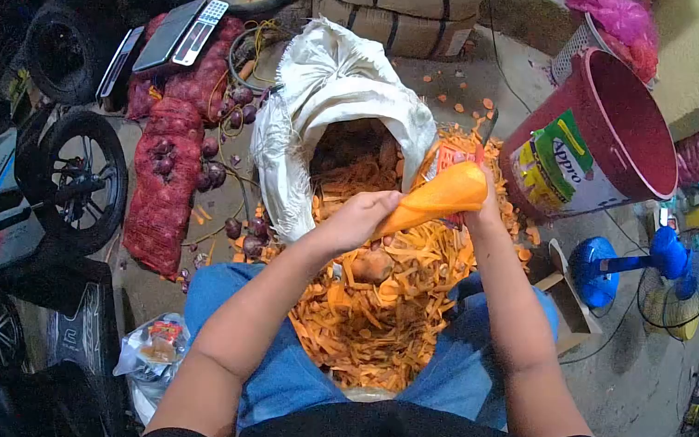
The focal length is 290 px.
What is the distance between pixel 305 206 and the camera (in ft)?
2.228

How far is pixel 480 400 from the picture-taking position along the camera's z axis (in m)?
0.324

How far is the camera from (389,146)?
0.751 meters

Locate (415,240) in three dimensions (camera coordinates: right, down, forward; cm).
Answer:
(15.0, 4.9, 63.9)

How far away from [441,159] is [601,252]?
3.375ft

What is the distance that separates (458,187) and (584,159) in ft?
1.635

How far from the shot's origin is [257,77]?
0.981 metres

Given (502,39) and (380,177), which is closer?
(380,177)

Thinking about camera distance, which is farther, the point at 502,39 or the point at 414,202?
the point at 502,39

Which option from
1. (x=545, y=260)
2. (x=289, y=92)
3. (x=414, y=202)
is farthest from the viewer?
(x=545, y=260)

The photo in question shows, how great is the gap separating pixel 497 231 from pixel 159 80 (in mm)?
1177

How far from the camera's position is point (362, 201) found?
0.322 m

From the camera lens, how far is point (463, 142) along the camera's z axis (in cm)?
92.1

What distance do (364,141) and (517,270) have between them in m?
0.575

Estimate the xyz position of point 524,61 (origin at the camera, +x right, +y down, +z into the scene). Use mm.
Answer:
(839, -803, 1063)

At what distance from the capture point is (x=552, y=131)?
1.924 feet

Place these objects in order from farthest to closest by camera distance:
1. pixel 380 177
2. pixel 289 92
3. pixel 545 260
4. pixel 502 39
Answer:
pixel 502 39
pixel 545 260
pixel 380 177
pixel 289 92

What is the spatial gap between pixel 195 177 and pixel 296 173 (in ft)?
1.358

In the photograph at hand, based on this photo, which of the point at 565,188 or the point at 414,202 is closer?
the point at 414,202

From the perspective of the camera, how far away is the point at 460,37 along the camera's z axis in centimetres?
86.6

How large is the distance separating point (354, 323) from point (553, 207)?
0.696 meters

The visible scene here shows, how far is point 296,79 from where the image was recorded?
60.5 cm

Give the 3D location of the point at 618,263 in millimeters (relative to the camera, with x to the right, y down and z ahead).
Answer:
(1172, 178, 820)
